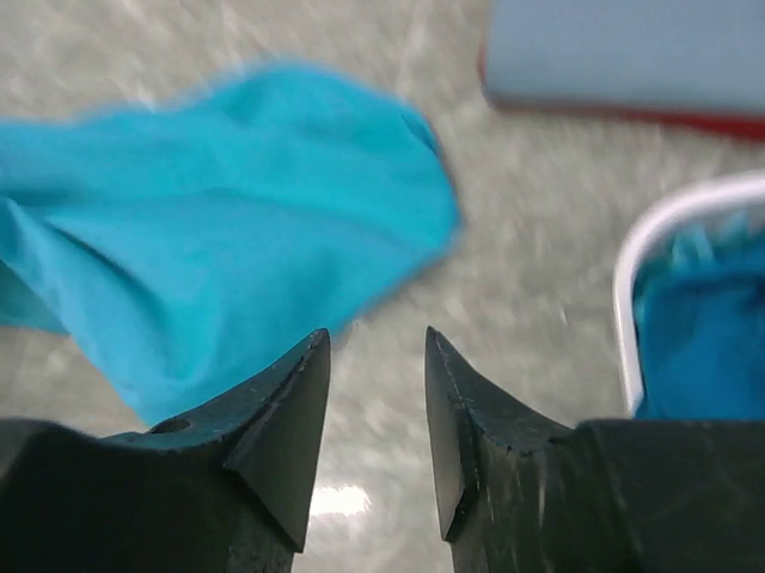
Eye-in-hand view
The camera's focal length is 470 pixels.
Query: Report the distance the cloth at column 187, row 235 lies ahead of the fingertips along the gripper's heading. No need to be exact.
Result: 23 cm
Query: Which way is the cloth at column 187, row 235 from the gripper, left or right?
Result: Left
